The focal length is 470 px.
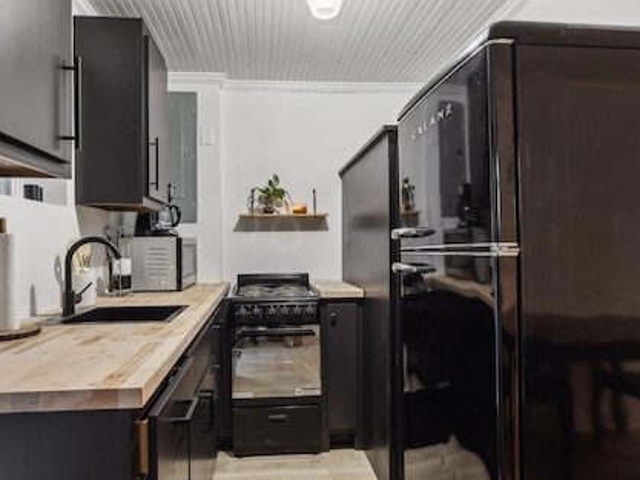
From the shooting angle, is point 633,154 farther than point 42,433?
Yes

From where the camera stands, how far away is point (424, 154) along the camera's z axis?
1487 mm

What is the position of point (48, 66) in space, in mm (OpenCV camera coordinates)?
(-712, -453, 1207)

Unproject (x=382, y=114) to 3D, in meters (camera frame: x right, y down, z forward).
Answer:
(0.49, -1.00, 3.83)

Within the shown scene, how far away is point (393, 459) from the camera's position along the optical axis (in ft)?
7.35

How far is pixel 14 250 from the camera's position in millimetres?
1358

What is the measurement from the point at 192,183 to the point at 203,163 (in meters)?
0.21

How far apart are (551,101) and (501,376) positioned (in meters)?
0.64

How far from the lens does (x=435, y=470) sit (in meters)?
1.45

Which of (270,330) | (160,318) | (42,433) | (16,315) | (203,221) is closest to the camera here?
(42,433)

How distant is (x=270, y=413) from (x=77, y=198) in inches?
63.0

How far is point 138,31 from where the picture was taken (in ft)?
6.91

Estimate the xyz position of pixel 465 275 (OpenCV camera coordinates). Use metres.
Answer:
(0.37, 0.09, 1.23)

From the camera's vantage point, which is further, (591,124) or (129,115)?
(129,115)

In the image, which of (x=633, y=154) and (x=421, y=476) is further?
(x=421, y=476)

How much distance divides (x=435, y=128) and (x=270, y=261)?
2422mm

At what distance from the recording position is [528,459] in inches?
43.6

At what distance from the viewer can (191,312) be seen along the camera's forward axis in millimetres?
1839

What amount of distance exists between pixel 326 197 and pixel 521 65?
2.65m

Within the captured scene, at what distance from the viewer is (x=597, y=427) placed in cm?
113

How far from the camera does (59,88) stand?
4.21 feet

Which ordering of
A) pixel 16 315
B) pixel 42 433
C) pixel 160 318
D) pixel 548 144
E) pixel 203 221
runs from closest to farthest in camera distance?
pixel 42 433
pixel 548 144
pixel 16 315
pixel 160 318
pixel 203 221

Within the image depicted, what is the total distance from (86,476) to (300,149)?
10.2 feet
